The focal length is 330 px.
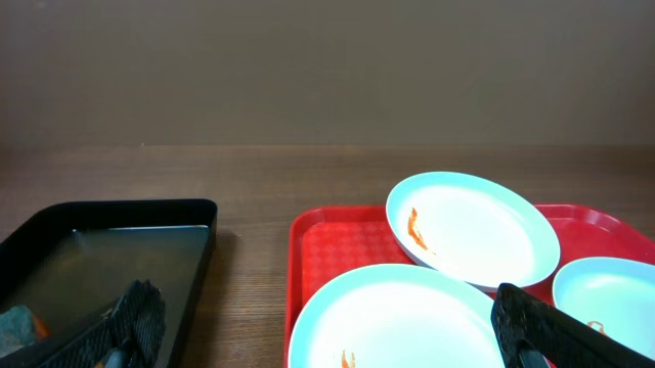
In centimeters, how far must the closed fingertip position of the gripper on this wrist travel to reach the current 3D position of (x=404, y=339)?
20.5

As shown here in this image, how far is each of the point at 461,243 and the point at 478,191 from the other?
3.58 inches

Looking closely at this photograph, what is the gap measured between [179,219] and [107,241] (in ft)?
0.25

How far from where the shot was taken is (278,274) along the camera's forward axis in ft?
1.09

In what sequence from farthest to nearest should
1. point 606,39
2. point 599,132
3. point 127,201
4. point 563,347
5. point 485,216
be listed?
point 599,132 → point 606,39 → point 485,216 → point 127,201 → point 563,347

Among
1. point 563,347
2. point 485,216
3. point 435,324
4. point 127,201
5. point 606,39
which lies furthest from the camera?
point 606,39

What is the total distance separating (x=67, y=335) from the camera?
6.5 centimetres

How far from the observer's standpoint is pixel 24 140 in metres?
0.58

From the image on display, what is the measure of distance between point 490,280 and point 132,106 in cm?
59.6

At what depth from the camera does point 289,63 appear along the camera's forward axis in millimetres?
547

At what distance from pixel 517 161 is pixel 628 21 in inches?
11.18

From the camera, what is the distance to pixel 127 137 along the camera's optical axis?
59.2 cm

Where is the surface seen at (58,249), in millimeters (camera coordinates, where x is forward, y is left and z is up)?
(344, 282, -68)

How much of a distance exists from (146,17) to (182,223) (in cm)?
33.9

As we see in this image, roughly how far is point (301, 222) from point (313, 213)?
0.02 m

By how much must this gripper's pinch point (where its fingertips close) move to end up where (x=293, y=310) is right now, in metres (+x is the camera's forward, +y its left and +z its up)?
(0.193, 0.030, -0.075)

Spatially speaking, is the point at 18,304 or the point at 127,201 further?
the point at 127,201

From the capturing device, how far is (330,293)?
11.32 inches

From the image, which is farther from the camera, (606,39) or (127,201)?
(606,39)

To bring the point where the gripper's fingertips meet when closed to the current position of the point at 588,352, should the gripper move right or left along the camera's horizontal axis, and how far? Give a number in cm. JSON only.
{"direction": "right", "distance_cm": 4.9}

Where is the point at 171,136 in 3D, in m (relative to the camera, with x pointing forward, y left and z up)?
(0.596, 0.283, 0.088)

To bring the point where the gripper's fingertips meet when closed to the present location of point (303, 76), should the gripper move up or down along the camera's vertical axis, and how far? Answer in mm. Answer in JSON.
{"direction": "up", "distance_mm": 217}

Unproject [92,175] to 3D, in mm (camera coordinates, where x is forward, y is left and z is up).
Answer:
(499, 357, 15)

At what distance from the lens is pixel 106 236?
1.200ft

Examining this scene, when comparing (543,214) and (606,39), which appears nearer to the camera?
(543,214)

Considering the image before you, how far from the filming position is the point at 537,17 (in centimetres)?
53.6

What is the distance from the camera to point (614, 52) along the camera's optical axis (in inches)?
22.54
